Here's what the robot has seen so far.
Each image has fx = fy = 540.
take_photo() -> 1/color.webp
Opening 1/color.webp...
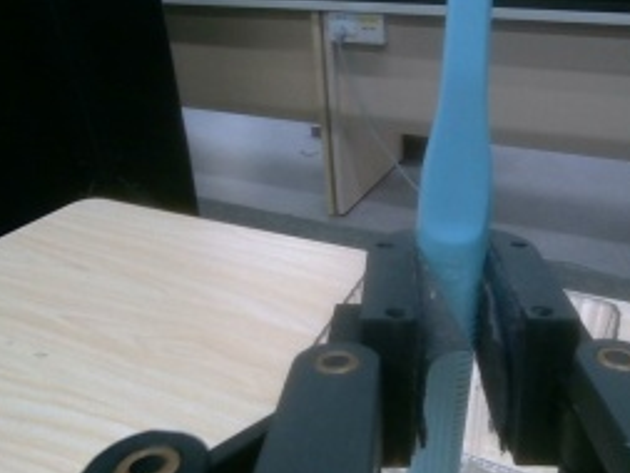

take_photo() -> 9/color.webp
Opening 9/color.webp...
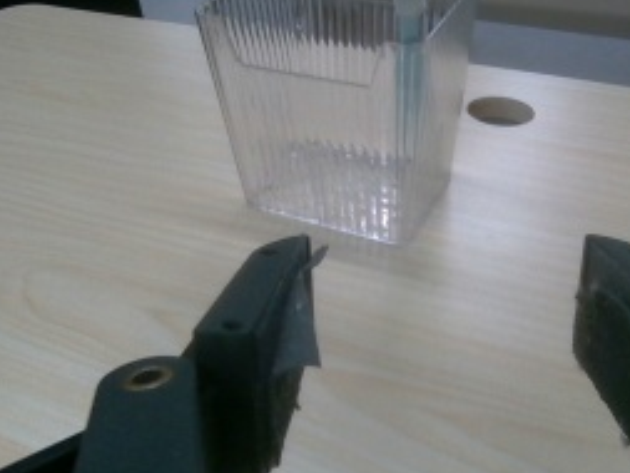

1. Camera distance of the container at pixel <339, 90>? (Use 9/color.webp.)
The depth at the container at pixel <339, 90> is 0.2m.
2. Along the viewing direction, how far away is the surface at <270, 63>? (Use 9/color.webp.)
Along the camera's viewing axis, the surface at <270, 63> is 0.3m out.
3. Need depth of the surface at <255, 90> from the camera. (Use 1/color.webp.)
Relative to the camera, the surface at <255, 90> sits at a depth of 1.8m.
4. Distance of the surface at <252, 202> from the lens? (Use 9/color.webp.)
From the lens, the surface at <252, 202> is about 0.3m away.
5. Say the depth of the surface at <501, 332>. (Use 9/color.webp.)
The z-distance from the camera to the surface at <501, 332> is 0.2m.
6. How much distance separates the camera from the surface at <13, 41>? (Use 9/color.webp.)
The surface at <13, 41> has a depth from the camera of 0.5m.
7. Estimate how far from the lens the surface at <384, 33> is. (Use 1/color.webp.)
The camera sees the surface at <384, 33> at a depth of 1.5m.
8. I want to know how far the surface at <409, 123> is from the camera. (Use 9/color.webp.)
The distance from the camera to the surface at <409, 123> is 0.2m.
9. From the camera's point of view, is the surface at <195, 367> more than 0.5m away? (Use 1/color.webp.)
Nope.
